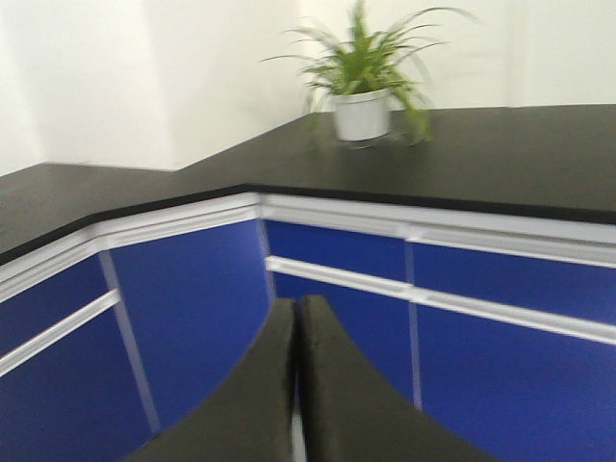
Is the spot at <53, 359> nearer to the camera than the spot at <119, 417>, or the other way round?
the spot at <53, 359>

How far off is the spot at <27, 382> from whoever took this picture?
39.5 in

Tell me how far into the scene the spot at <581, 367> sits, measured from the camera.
33.2 in

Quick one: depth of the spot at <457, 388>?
40.2 in

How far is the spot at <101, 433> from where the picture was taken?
46.0 in

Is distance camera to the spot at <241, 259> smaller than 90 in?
yes

